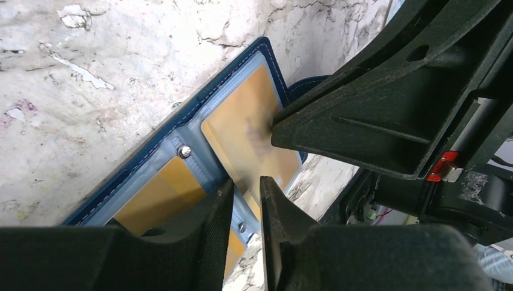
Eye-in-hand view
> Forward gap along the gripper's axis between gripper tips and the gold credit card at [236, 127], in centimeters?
1.6
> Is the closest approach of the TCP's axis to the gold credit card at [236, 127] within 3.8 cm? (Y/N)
Y
